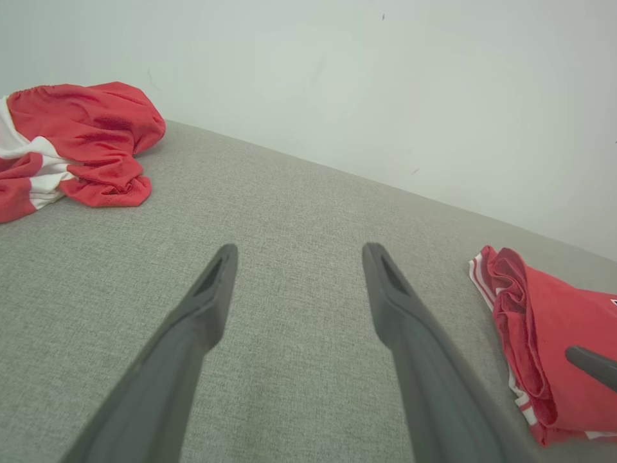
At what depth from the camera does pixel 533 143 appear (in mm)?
667

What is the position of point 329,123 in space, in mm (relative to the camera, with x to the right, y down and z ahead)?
(42, -223, 650)

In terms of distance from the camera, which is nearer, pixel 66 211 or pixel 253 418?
pixel 253 418

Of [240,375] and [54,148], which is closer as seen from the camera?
[240,375]

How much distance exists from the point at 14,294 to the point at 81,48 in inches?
24.16

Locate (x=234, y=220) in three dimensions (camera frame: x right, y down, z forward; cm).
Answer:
(-7.0, -1.1, 29.3)

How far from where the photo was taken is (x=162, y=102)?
62.9cm

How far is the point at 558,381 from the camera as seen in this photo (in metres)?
0.221

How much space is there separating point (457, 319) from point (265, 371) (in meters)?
0.179

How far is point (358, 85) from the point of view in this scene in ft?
2.028

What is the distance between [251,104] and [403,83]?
301 millimetres

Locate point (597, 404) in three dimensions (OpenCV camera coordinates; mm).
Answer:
(209, 125, 215)

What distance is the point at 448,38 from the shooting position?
1.900ft

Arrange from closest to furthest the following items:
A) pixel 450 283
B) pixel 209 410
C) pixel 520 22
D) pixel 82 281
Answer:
pixel 209 410, pixel 82 281, pixel 450 283, pixel 520 22

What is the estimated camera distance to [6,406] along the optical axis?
144 millimetres

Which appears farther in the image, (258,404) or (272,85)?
(272,85)

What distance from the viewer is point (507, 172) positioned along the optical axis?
69.8 cm

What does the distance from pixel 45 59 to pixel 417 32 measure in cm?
71.8

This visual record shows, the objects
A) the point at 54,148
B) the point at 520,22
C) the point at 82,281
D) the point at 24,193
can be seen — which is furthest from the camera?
the point at 520,22

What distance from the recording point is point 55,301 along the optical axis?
187 mm

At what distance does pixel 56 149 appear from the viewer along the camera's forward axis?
0.259 metres

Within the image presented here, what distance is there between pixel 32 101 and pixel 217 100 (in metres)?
0.368

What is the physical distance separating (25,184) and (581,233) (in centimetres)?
103.9
